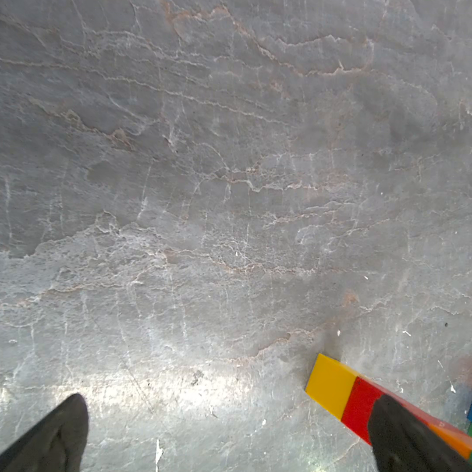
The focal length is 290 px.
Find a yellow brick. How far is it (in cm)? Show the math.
Location: (331, 378)
Endpoints: (322, 405), (339, 362)
Size in the image = √((339 − 322)² + (405 − 362)²) = 46 px
Physical size ≈ 3.4 cm
Depth = focal length × physical size / size in the image = 290 × 3.4 / 46 = 21.4 cm
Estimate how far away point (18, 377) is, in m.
0.146
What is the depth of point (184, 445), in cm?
19.3
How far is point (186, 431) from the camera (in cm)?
19.3
